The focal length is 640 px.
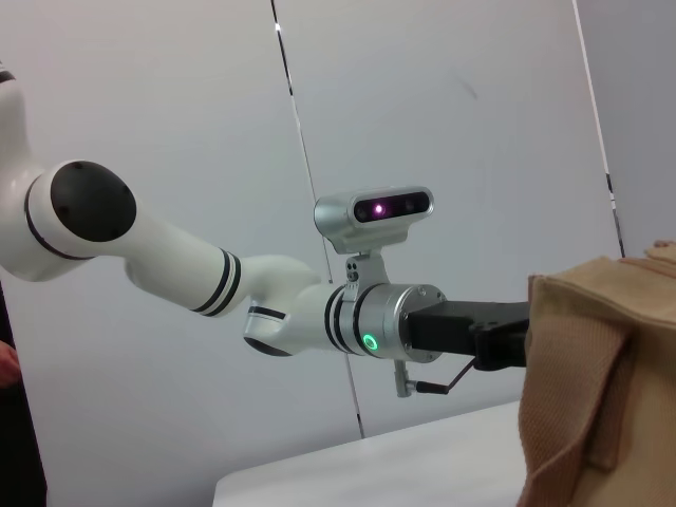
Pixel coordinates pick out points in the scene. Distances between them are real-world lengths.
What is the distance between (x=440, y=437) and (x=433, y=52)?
1.610 ft

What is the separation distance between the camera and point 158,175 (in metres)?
0.811

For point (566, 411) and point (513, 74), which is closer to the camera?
point (566, 411)

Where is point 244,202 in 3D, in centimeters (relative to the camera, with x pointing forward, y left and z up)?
(82.2, 12.9, 6.8)

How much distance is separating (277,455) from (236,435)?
0.195ft

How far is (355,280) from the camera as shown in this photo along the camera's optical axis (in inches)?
20.46

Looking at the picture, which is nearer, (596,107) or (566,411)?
(566,411)

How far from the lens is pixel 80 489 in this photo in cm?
80.8

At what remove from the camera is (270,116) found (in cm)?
82.3

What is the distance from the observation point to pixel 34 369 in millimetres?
801

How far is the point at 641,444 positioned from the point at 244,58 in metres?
0.694

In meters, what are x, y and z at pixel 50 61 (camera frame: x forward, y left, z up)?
(0.794, 0.363, 0.238)

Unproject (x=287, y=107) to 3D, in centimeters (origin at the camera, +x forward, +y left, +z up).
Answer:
(82.5, 7.4, 19.0)

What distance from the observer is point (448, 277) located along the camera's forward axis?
0.856m

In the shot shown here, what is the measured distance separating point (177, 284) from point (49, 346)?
0.375 m

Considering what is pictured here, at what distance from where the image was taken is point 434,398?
858 millimetres

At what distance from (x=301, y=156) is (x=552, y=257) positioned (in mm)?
364

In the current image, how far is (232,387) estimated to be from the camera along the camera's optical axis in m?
0.827

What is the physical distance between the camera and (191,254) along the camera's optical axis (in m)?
0.524

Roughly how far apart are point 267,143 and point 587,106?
0.429 metres

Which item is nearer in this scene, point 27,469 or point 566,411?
point 566,411
